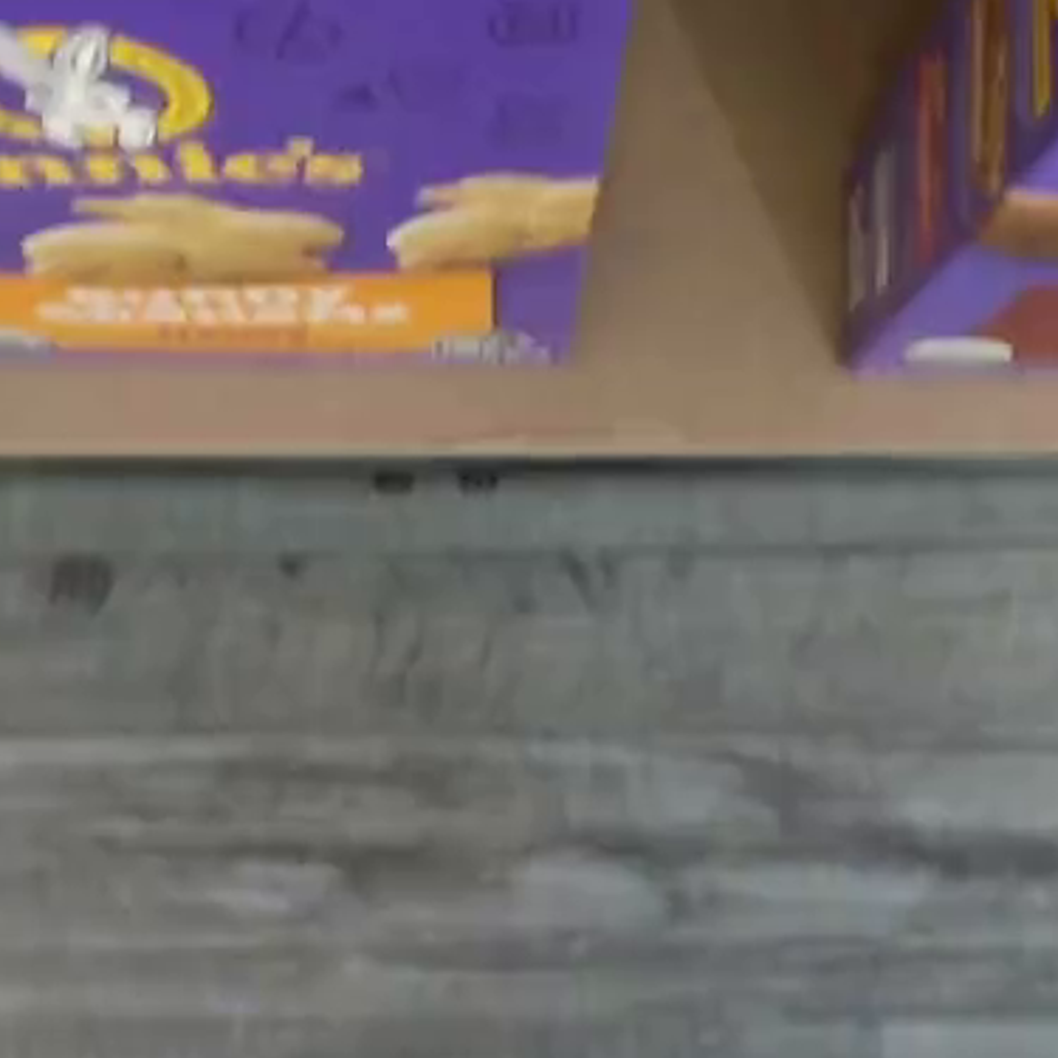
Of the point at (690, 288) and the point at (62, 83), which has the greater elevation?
The point at (62, 83)
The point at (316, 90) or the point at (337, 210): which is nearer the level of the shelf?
The point at (337, 210)
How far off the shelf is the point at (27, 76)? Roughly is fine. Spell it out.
One hundred seventy-five millimetres
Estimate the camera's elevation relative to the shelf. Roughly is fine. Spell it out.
Three hundred eighty-five millimetres
